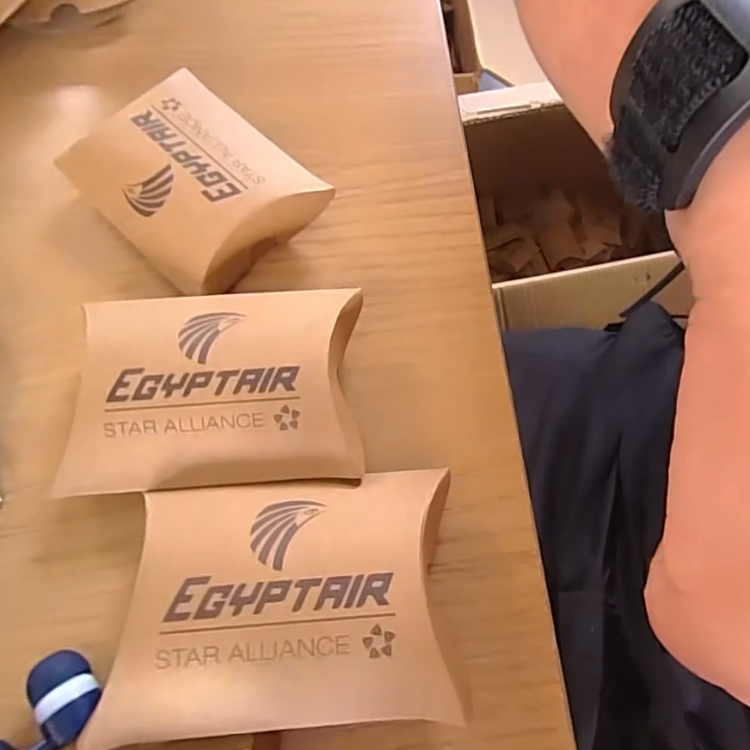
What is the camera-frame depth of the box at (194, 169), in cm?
16.9
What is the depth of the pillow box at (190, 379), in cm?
14.2
